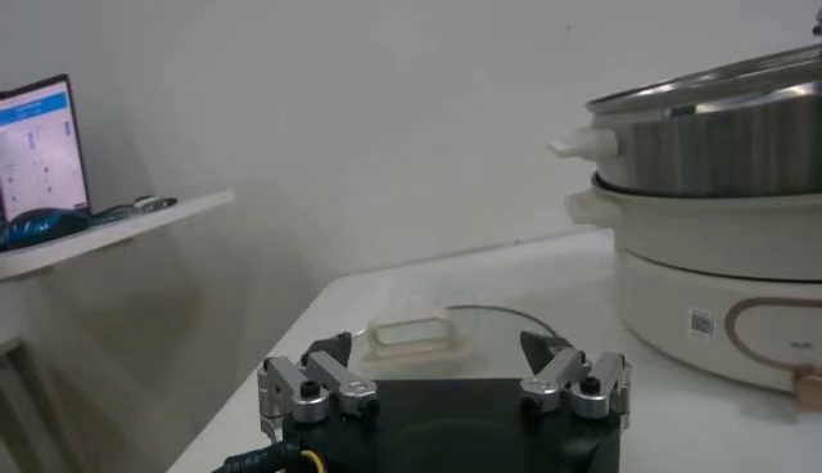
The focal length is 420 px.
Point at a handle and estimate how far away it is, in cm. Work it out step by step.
Pixel: (592, 143)
Endpoints: (555, 141), (618, 146)
Apparent span = sqrt((618 - 555)^2 + (146 - 141)^2) = 63 px
Physical span ≈ 5.4 cm
Distance = focal length * physical span / apparent span = 420 * 5.4 / 63 = 36.0 cm
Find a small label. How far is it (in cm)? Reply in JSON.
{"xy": [700, 318], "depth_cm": 30.6}
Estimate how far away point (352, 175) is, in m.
0.753
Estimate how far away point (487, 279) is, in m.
0.617
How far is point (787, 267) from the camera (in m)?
0.257
